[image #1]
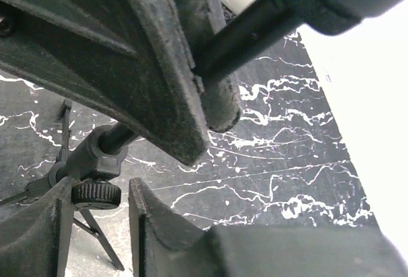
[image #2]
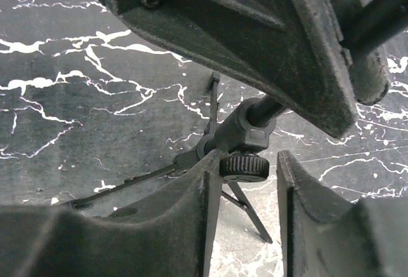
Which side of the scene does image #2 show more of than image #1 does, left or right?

Left

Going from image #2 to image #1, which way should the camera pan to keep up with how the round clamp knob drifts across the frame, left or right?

Left

